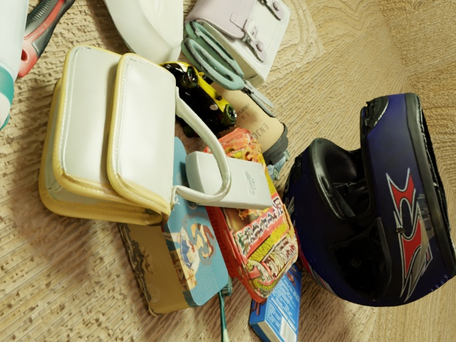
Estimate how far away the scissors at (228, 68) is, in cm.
82.7
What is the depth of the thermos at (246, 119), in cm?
88.6
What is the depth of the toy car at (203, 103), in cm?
78.8
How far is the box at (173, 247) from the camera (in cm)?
65.9
